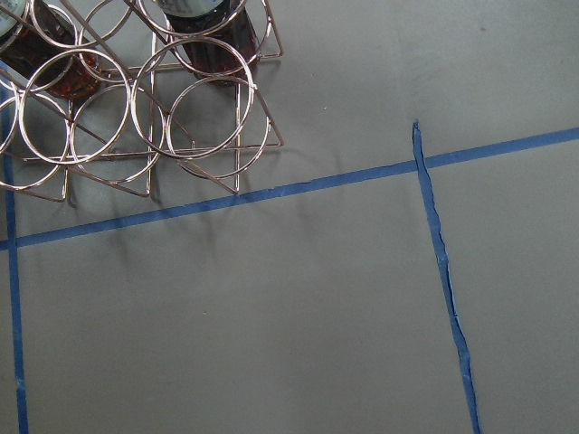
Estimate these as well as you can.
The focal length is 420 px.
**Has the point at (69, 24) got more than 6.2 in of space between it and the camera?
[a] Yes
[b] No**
a

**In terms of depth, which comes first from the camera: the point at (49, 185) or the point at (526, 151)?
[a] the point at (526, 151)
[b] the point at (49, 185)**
a

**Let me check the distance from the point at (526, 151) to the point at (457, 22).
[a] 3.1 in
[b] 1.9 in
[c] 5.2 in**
c

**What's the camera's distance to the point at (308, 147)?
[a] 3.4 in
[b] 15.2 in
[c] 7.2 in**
b

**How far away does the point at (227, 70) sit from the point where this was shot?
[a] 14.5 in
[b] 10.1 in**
a

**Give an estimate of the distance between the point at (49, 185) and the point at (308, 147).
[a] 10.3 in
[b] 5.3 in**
a

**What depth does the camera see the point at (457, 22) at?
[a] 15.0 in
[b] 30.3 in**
a

